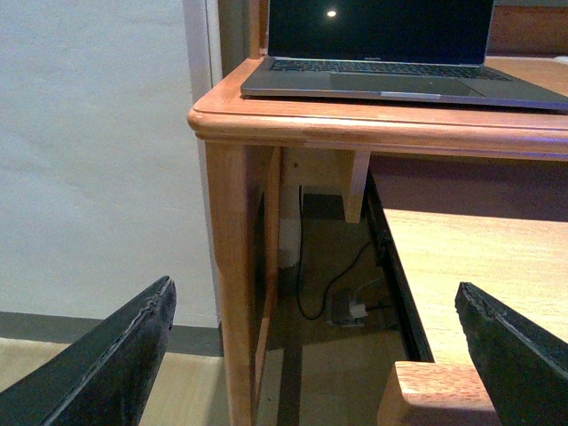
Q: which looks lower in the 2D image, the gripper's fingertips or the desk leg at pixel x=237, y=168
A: the gripper's fingertips
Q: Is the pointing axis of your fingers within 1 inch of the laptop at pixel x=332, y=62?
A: no
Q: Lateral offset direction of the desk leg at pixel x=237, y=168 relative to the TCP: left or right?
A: left
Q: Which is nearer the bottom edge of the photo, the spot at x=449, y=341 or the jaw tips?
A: the spot at x=449, y=341
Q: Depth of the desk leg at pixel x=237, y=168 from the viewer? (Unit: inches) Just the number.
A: 12.6
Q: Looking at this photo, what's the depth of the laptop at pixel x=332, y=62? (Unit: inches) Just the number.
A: 18.8
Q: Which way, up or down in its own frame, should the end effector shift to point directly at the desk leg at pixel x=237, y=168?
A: down
